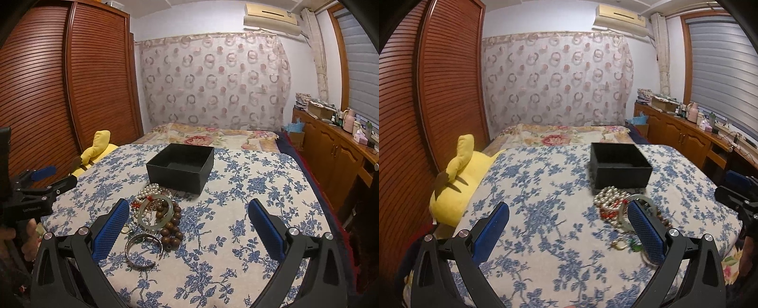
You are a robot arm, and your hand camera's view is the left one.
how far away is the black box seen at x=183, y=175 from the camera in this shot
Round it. 29 centimeters
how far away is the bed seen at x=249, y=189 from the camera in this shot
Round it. 31 centimeters
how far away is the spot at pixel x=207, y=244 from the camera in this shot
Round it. 20 centimeters
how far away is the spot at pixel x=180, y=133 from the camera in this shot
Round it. 149 centimeters
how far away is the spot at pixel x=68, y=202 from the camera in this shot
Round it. 28 centimeters
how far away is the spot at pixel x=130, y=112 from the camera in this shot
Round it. 133 centimeters
